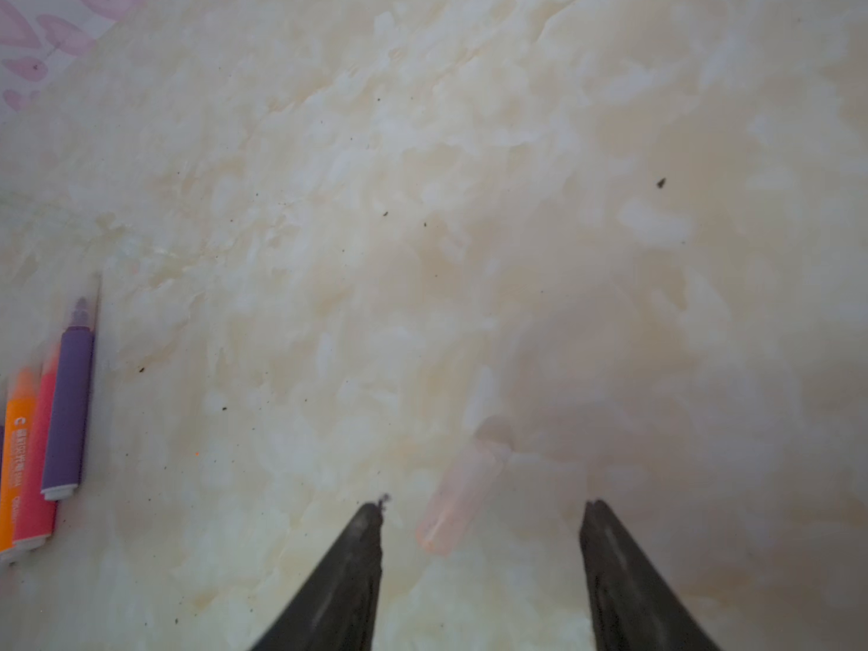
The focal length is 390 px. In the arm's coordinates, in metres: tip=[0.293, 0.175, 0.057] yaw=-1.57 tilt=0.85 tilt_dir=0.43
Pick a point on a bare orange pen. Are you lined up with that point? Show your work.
Bare orange pen: pixel (21, 387)
Where the gripper would land if it went straight down: (534, 493)
Offset right in the picture ≈ -0.371 m
Offset up in the picture ≈ 0.045 m
Picture right, in the arm's axes = (cos(yaw), sin(yaw)) = (cos(-1.57), sin(-1.57)) = (0.001, -1.000)
Picture up, in the arm's axes = (-sin(yaw), cos(yaw)) = (1.000, 0.001)
Move = offset right × picture right + offset up × picture up = -0.371 × (0.001, -1.000) + 0.045 × (1.000, 0.001) = (0.045, 0.371) m
Target = tip + move = (0.293, 0.175) + (0.045, 0.371) = (0.338, 0.546) m
Length of the move = √(0.045² + 0.371²) = 0.374 m
Lined up (within 0.02 m)? 0.374 ≥ 0.02, so no
